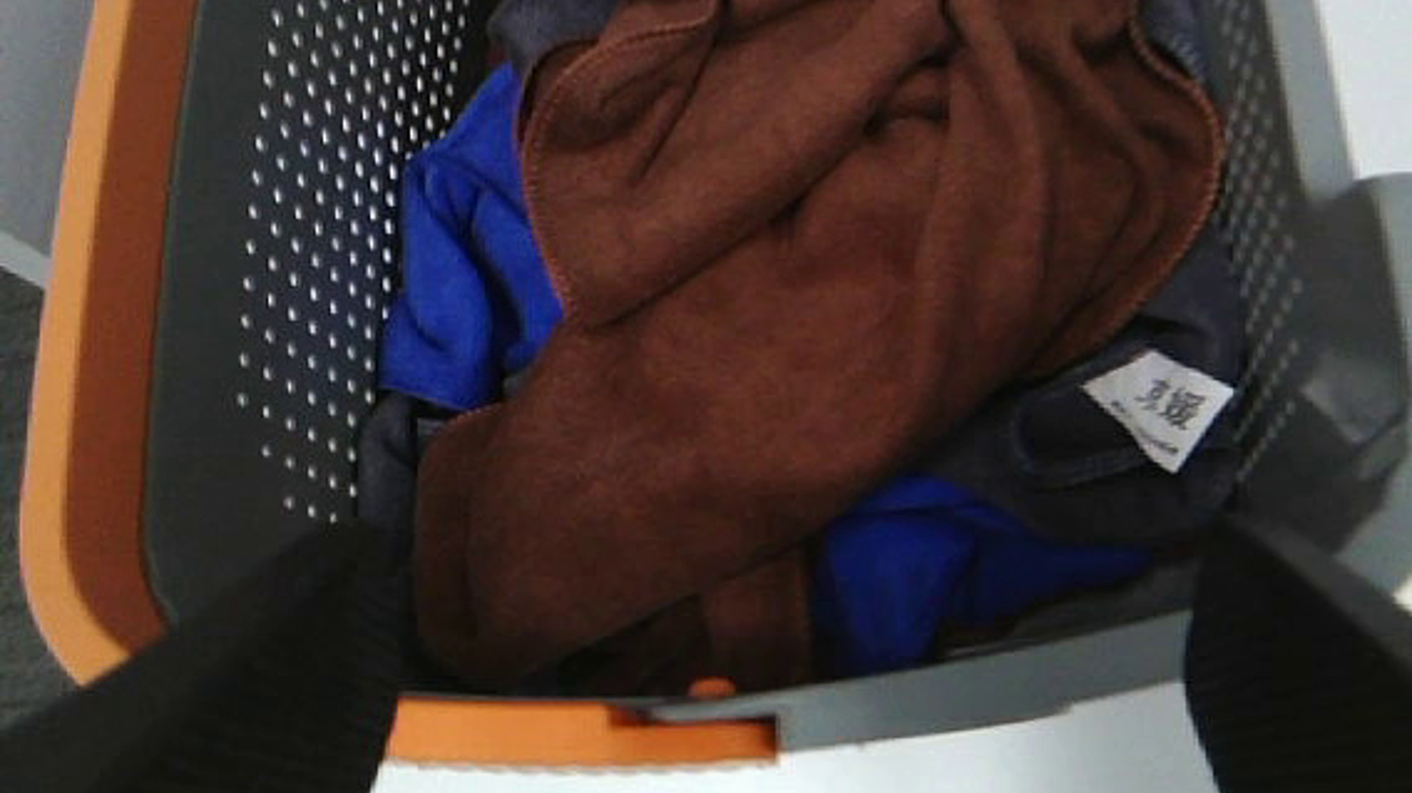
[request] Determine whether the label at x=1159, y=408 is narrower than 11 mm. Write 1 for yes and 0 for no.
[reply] 0
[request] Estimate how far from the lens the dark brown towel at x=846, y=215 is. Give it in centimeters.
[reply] 32.1 cm
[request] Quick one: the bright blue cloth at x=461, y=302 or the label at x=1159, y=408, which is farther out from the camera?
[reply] the bright blue cloth
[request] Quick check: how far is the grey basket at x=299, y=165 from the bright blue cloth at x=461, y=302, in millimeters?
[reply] 61 mm
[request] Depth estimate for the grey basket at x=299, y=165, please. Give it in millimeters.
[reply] 337 mm
